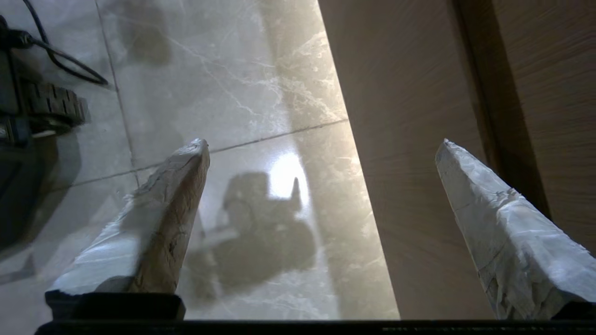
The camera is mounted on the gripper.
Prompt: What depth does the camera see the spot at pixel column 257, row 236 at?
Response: 627mm

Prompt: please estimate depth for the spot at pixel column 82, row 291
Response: 61mm

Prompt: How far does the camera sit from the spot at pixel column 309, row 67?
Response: 650mm

